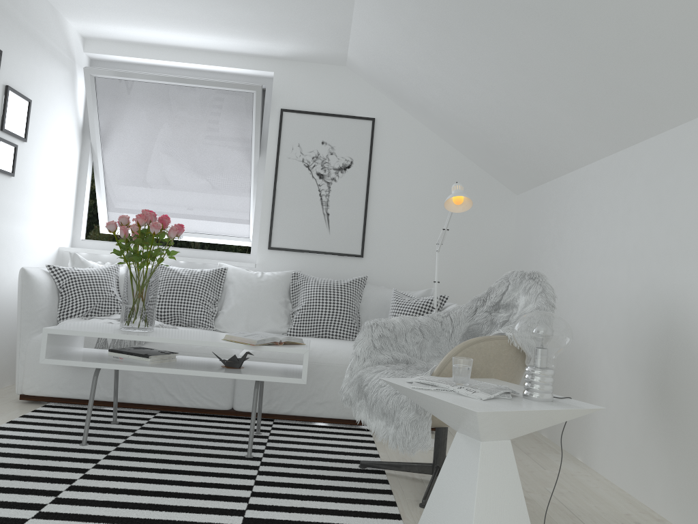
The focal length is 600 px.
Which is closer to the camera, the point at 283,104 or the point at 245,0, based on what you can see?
the point at 245,0

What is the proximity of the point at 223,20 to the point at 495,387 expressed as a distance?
3138mm

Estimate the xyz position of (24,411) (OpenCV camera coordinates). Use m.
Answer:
(-1.74, 0.80, 3.23)

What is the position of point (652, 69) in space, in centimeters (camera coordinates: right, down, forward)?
(119, -75, 238)

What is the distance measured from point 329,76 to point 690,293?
122 inches

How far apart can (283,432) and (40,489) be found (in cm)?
134

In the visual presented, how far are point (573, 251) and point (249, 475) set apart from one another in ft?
7.30

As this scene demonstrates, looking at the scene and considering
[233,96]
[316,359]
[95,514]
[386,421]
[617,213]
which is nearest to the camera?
[95,514]

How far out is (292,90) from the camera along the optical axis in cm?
460

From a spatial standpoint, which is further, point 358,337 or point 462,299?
point 462,299

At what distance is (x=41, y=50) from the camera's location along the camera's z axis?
3.89 meters

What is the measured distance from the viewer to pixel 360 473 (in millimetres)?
2670

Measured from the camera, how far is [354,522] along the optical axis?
6.91ft

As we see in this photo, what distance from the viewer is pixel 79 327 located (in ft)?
9.49

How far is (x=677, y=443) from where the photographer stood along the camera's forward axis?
2.40m

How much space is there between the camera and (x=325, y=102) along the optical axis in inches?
182

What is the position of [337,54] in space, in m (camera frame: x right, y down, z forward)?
(-0.08, -1.51, 4.42)

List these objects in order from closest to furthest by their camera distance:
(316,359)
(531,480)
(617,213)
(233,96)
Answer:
(531,480) < (617,213) < (316,359) < (233,96)

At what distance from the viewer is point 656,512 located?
8.20 ft

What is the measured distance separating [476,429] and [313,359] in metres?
1.80

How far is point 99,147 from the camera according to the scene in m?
4.69

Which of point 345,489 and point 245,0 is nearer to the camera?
point 345,489

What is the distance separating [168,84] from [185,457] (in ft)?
9.48
